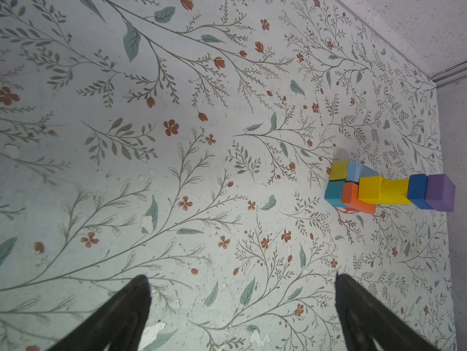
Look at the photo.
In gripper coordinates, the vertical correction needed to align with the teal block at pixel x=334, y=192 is 0.07 meters down.
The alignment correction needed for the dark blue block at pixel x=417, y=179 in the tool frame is 0.21 meters right and 0.02 meters down.
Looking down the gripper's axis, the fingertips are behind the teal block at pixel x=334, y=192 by 0.20 meters.
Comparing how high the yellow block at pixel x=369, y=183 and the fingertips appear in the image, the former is higher.
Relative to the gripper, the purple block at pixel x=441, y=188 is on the right.
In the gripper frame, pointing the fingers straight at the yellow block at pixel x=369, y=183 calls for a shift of 0.18 meters right and 0.05 meters down.
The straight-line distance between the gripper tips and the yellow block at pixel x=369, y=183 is 0.25 meters.
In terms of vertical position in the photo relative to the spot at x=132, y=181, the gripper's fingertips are further down.
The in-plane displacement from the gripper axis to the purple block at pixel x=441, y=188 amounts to 0.21 meters right and 0.02 meters down.
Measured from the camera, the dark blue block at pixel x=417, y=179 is 0.23 meters away.
